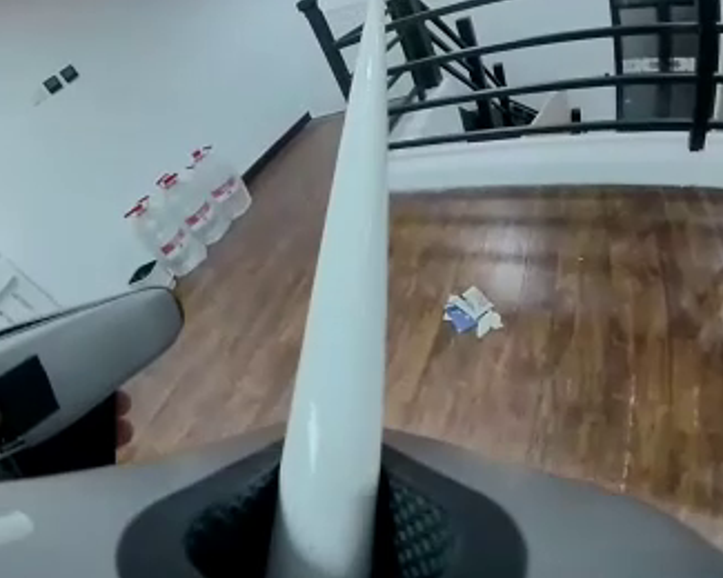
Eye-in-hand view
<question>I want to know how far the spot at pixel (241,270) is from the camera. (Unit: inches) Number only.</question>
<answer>68.9</answer>
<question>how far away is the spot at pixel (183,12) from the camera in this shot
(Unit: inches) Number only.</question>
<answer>69.1</answer>
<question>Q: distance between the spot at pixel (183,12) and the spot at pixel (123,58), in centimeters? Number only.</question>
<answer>64.3</answer>
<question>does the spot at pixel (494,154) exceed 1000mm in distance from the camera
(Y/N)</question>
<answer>Y</answer>
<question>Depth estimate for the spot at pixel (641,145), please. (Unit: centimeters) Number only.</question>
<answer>106.1</answer>
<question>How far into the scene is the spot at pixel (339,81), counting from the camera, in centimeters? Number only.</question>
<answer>135.8</answer>
